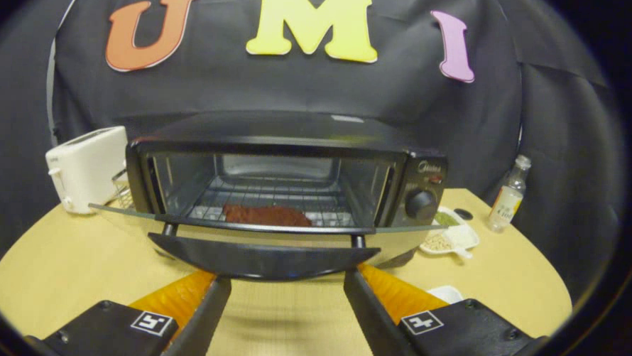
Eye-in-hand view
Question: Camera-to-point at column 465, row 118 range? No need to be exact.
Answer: 64 cm

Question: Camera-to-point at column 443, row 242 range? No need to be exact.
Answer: 35 cm

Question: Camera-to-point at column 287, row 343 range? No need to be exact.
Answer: 18 cm

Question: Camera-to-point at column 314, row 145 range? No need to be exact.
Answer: 20 cm

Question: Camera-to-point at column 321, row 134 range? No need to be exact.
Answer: 23 cm

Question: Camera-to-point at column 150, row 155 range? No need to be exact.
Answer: 18 cm

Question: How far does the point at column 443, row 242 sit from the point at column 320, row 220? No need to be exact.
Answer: 23 cm

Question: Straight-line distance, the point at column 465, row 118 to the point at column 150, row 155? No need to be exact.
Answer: 83 cm

